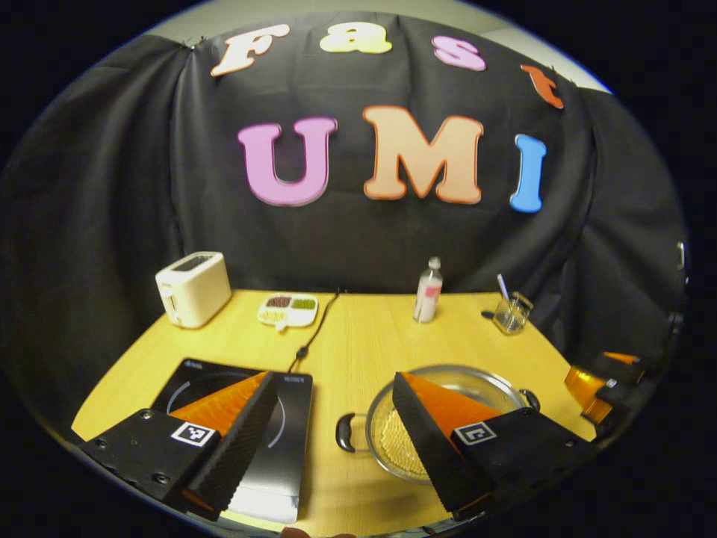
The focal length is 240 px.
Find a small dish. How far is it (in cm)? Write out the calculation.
Pixel: (287, 310)
Endpoints: (260, 310), (316, 314)
Size in the image = √((316 − 260)² + (314 − 310)²) = 56 px
Real size ≈ 16.2 cm
Distance from the camera = focal length × real size ÷ size in the image = 240 × 16.2 ÷ 56 = 69.4 cm
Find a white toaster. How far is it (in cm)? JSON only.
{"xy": [193, 289], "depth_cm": 53.4}
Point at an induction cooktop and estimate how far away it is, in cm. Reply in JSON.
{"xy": [290, 430], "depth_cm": 26.7}
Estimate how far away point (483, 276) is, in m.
0.708
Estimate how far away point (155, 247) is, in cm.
64.4
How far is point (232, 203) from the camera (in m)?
0.686
